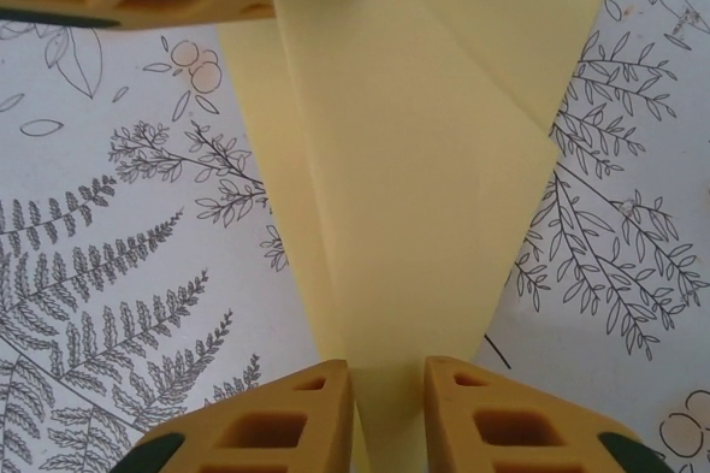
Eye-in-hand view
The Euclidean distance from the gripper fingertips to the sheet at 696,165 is 9.4 cm.
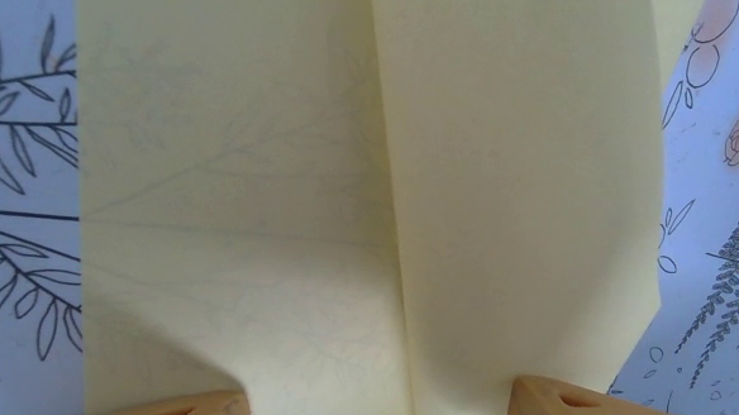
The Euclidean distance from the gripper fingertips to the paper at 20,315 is 5.9 cm.
